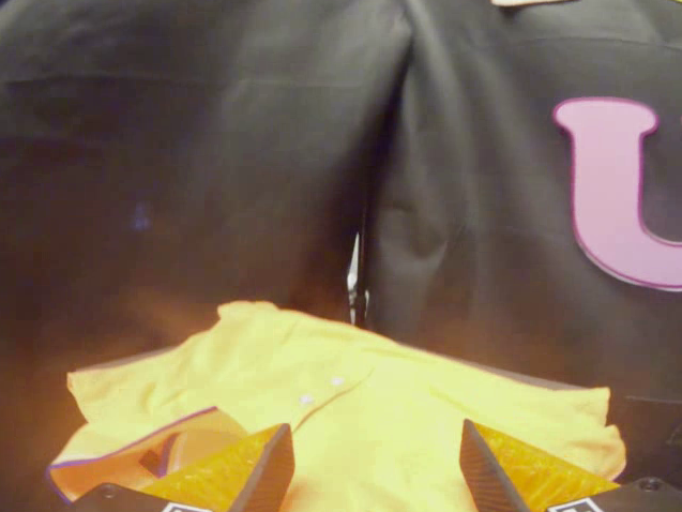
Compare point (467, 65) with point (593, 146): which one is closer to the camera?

point (593, 146)

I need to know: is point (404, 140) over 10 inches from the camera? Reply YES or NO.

YES

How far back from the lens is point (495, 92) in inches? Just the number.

17.9

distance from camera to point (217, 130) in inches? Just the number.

16.2

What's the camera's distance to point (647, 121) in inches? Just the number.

11.6

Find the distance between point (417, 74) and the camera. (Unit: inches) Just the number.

20.2

